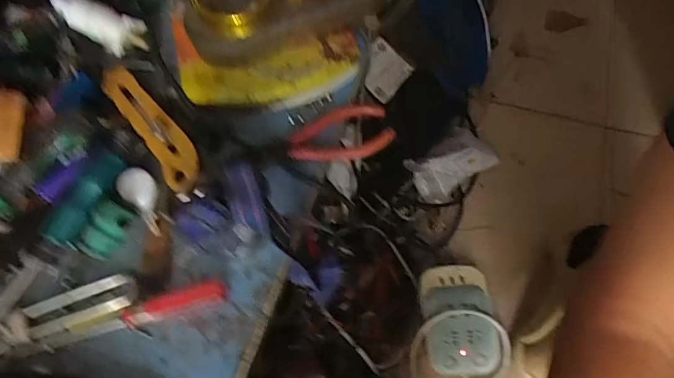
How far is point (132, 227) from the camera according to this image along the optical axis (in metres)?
0.357

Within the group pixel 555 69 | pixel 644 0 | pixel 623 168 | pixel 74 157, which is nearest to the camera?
pixel 74 157

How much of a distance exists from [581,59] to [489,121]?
0.292 meters

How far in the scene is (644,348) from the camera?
243 millimetres

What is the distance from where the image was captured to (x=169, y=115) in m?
0.401

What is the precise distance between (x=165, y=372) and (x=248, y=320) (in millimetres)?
70

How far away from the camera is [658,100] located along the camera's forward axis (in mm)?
1050

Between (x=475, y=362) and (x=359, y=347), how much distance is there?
0.202m

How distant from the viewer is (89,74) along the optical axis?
1.345 feet

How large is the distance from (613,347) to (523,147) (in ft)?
2.462

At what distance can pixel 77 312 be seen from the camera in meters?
0.347

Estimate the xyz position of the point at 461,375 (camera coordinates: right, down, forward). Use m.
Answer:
(0.207, 0.312, 0.747)

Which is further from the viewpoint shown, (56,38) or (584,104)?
(584,104)

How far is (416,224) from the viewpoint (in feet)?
2.705

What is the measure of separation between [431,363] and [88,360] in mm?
557

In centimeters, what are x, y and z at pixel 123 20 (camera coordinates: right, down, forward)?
(-19.1, -15.1, 40.2)

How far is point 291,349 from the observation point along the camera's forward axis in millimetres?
719

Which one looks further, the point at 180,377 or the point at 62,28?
the point at 62,28

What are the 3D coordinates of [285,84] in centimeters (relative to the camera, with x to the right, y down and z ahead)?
(-4.5, -9.2, 39.3)

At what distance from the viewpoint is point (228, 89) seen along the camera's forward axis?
38.9 cm

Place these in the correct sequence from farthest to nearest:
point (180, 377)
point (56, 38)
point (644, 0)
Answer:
point (644, 0) → point (56, 38) → point (180, 377)

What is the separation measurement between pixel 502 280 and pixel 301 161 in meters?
0.580

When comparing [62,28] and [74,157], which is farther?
[62,28]
